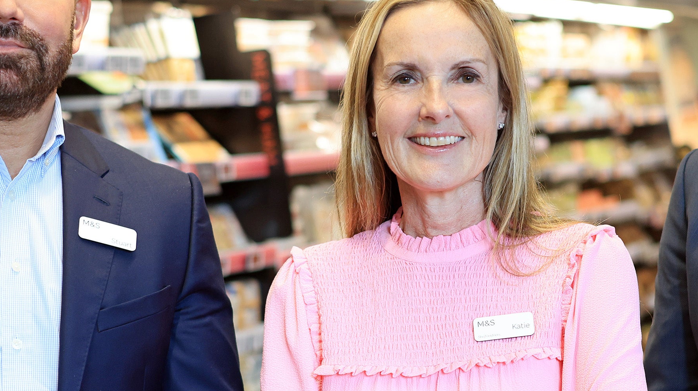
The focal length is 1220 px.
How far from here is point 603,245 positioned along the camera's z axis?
185 cm

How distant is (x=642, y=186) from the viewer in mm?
8403

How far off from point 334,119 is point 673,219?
3.35 meters

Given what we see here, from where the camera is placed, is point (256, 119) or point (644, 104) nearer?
point (256, 119)

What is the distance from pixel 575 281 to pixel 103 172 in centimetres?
84

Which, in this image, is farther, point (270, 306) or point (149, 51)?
point (149, 51)

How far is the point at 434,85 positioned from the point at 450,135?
0.08 metres

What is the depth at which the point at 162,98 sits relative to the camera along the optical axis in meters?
4.17

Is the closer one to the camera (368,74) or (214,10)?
(368,74)

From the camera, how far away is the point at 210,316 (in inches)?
85.0

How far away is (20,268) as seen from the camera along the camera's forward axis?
201 cm

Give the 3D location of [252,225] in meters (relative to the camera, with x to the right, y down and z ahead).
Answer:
(-0.37, 0.12, 4.75)

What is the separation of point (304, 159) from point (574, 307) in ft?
10.5

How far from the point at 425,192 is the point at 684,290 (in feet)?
2.12

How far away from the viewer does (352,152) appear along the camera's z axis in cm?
204

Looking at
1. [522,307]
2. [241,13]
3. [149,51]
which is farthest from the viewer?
[241,13]

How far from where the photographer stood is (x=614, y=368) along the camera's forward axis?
5.76 feet

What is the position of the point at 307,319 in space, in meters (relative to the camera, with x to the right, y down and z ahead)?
(-0.06, 0.20, 1.92)

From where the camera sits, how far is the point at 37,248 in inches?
80.7

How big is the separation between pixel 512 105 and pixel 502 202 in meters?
0.16

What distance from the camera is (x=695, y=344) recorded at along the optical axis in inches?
88.3

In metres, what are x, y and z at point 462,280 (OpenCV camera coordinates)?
(0.18, 0.13, 1.89)

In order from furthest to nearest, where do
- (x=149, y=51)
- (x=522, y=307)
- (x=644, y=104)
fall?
(x=644, y=104)
(x=149, y=51)
(x=522, y=307)
